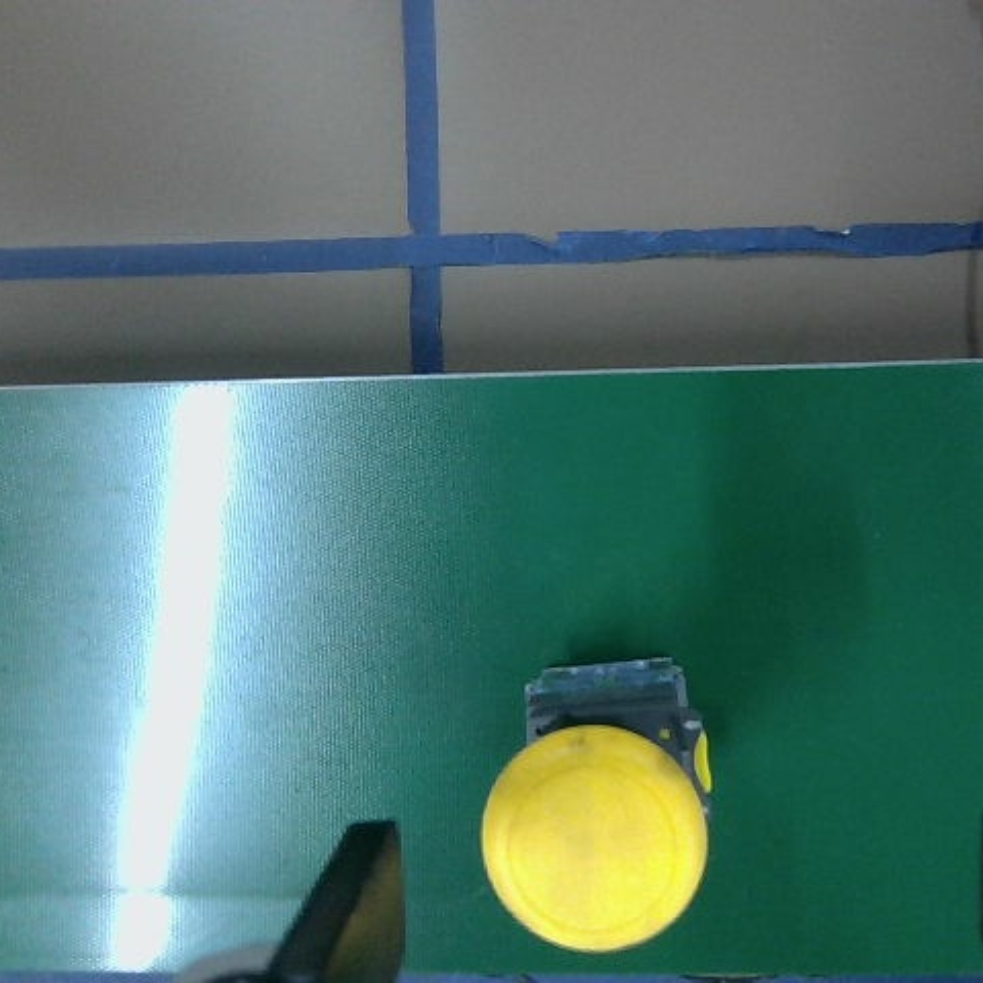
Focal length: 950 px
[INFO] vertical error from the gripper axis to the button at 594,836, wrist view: 5 mm down.
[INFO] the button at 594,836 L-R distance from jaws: 15 mm left.
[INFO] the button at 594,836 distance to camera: 170 mm.
